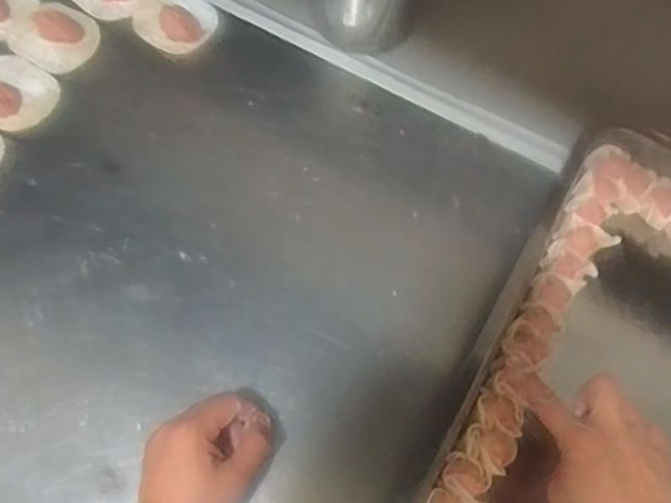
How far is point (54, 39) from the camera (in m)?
0.609
